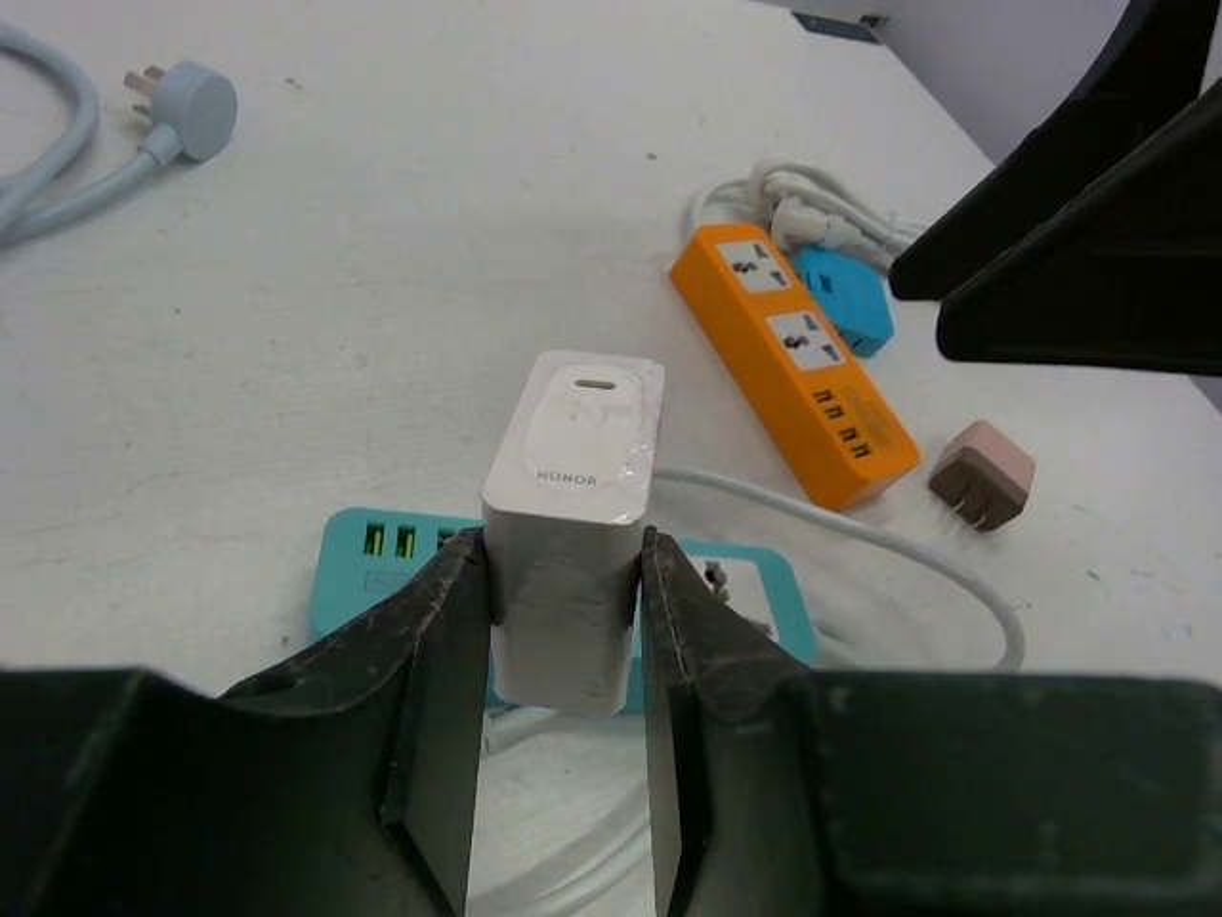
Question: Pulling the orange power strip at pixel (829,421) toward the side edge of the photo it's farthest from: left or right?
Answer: Left.

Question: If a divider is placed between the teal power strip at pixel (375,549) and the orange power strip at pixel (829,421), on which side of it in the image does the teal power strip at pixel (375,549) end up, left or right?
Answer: Left.

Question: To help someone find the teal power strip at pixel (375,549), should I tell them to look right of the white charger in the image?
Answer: No.

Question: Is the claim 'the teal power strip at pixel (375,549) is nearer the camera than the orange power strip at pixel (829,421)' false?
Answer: No.

